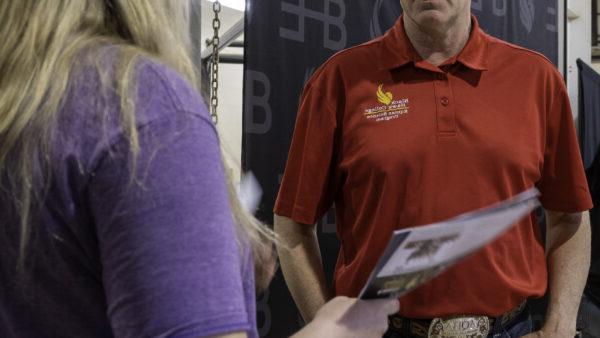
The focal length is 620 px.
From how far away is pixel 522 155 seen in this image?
1.46m

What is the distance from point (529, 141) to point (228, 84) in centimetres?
323

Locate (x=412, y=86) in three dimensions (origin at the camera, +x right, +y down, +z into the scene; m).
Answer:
(0.28, -0.20, 1.53)

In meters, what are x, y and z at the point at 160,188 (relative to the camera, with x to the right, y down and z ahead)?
(-0.11, 0.02, 0.49)

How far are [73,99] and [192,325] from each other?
21cm

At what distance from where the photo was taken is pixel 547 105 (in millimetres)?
1575

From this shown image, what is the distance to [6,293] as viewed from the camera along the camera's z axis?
54 centimetres

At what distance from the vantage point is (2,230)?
1.72ft

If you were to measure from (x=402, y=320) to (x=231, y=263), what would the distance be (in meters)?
0.98

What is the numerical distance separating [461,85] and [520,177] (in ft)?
0.86

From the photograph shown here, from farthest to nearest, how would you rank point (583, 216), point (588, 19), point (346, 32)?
1. point (588, 19)
2. point (346, 32)
3. point (583, 216)

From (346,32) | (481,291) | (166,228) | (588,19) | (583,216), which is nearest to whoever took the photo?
(166,228)

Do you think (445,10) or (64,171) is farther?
(445,10)

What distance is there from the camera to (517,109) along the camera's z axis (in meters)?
1.51

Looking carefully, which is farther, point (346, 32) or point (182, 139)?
point (346, 32)

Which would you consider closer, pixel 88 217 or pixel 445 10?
pixel 88 217

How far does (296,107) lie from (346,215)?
56 cm

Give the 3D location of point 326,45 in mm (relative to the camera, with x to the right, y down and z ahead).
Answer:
(89, -414, 2068)

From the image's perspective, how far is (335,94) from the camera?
1.59 metres

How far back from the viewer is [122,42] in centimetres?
57

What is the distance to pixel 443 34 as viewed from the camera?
5.11 feet

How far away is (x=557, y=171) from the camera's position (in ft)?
5.26

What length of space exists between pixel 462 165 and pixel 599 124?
6.81 ft
